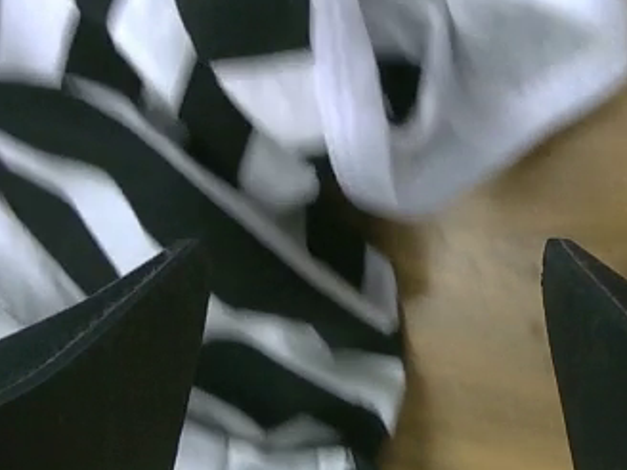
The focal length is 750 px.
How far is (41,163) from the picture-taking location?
181mm

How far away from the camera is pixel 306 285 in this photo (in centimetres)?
20.5

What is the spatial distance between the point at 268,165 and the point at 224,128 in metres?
0.01

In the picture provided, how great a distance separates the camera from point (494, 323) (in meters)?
0.22

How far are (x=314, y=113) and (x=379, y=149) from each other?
0.02m

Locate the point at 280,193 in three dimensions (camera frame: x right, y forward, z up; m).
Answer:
(-0.008, 0.188, 0.010)

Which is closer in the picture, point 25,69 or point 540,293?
point 25,69

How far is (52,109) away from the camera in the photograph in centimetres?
17.7

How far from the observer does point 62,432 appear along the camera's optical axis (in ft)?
0.30

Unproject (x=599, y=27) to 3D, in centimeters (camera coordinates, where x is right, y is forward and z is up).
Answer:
(6.5, 16.1, 4.7)

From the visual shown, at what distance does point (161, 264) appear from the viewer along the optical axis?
0.14m

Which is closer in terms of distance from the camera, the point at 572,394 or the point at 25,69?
the point at 572,394

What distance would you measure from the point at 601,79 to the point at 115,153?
115 mm

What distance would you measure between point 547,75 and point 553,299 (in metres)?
0.06

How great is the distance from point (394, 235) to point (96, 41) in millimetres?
103

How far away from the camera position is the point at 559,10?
0.16 meters

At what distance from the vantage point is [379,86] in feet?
0.52

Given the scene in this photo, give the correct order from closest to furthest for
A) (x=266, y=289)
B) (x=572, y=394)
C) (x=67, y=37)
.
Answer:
(x=572, y=394) → (x=67, y=37) → (x=266, y=289)

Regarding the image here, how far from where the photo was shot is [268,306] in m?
0.20

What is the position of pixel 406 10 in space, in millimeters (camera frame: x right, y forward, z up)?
(22, 174, 53)

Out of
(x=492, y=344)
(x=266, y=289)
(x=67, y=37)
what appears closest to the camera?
(x=67, y=37)
